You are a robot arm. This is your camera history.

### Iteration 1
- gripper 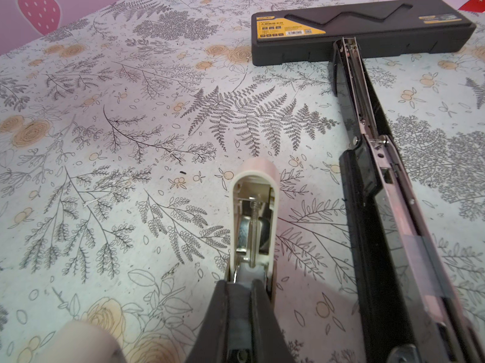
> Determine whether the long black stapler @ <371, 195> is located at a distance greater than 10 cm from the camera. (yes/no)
yes

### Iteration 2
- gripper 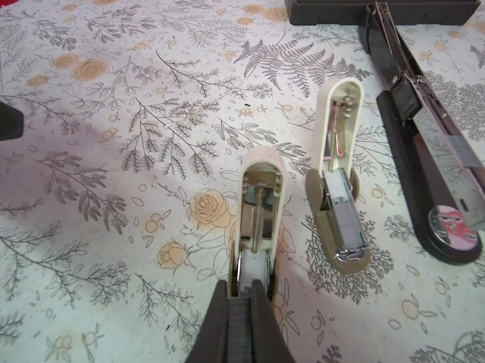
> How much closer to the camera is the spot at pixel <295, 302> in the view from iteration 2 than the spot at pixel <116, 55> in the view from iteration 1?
17.6 cm

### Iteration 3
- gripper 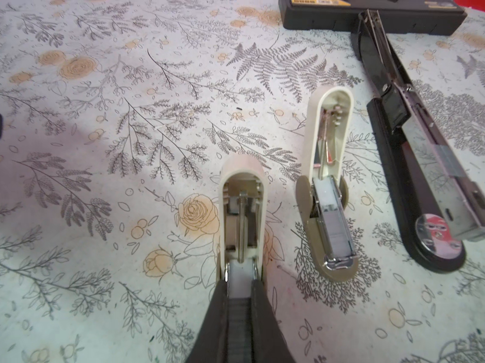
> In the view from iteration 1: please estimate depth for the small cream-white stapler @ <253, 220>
10.0 cm
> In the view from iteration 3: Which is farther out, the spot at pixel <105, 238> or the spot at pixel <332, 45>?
the spot at pixel <332, 45>
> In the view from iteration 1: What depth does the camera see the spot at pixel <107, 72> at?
27.8 cm
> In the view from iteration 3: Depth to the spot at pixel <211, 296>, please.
12.6 cm
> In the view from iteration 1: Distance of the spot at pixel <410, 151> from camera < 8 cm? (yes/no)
no
